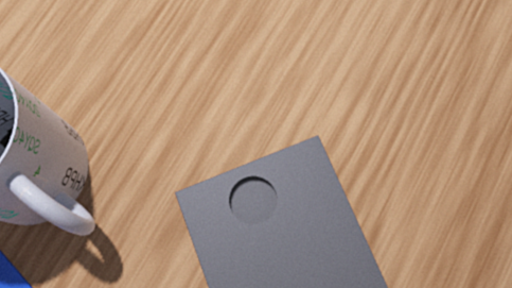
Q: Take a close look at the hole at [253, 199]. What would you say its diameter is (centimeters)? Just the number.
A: 3.1
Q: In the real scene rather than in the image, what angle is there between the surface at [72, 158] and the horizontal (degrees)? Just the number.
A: 89
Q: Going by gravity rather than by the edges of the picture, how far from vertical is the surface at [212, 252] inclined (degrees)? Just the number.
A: 90
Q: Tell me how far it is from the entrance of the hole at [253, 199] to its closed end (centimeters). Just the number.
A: 0.7
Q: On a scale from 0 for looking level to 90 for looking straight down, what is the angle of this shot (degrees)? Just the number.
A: 75
